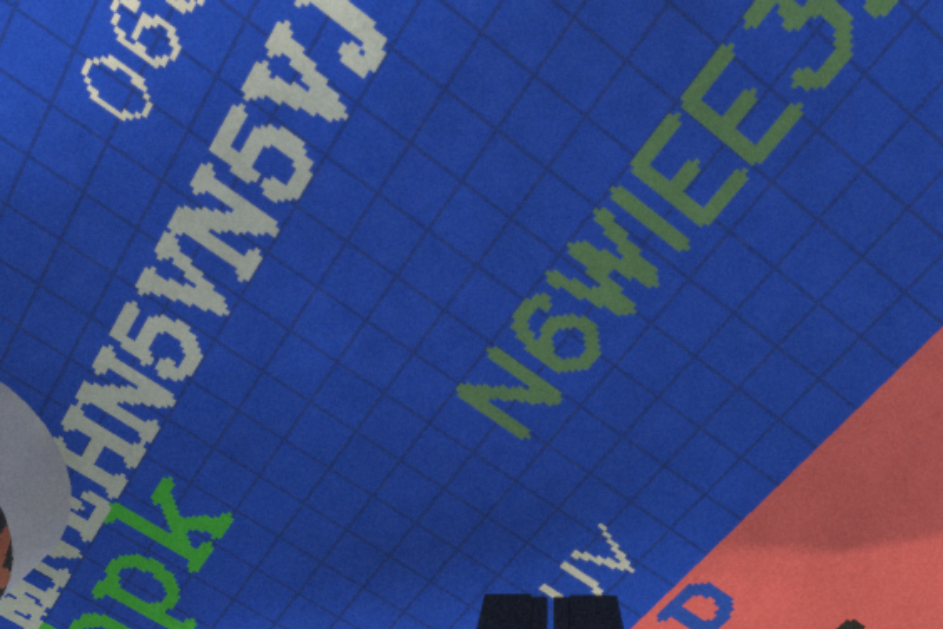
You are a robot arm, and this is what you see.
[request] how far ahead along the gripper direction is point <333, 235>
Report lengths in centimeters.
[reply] 1.6
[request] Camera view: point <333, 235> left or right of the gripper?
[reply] left
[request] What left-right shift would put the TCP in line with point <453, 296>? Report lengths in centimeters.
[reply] left 1.4
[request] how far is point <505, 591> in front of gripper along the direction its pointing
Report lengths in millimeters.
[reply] 13
